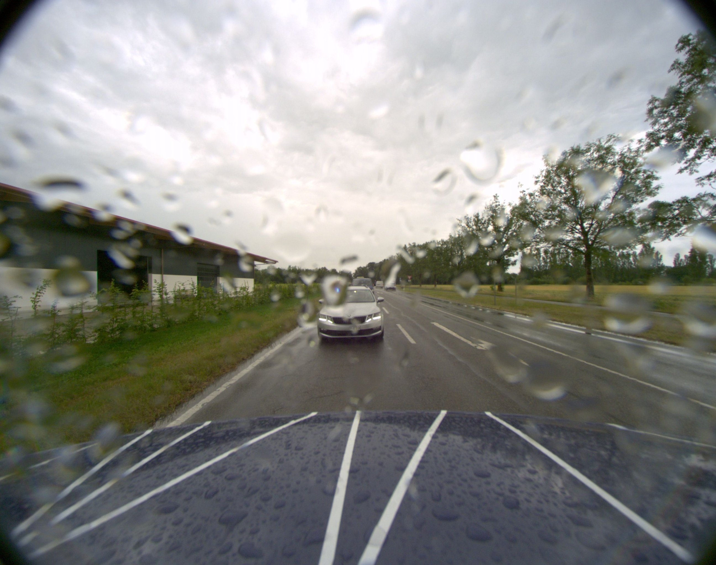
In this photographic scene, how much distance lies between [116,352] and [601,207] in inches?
1107

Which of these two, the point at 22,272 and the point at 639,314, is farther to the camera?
the point at 22,272

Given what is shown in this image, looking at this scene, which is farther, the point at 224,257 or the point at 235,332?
the point at 224,257

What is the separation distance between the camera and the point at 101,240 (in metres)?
23.0

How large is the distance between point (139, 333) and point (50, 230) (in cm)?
2037

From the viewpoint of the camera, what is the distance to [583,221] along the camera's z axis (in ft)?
64.6

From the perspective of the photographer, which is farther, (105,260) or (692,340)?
(105,260)

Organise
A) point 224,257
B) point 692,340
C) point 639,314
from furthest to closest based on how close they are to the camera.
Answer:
point 224,257, point 639,314, point 692,340

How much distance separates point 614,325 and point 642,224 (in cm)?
701

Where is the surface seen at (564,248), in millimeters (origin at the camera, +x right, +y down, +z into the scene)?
(16805, -3015, 20616)

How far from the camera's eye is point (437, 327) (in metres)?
8.85

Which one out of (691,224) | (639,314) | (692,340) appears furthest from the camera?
(639,314)

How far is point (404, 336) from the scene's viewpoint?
24.8 ft

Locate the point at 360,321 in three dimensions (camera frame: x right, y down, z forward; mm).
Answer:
(28, 909, 6332)

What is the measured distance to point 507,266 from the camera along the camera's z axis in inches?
1249

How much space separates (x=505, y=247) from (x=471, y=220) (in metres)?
5.85

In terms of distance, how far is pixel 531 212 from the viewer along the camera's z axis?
844 inches

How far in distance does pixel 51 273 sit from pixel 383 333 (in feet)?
89.4

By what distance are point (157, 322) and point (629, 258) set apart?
2923 cm

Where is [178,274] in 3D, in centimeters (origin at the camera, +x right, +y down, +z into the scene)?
(-2368, -137, 3287)

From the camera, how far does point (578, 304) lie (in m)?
18.9

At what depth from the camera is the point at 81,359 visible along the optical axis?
6314mm

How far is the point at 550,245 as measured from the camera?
1905cm
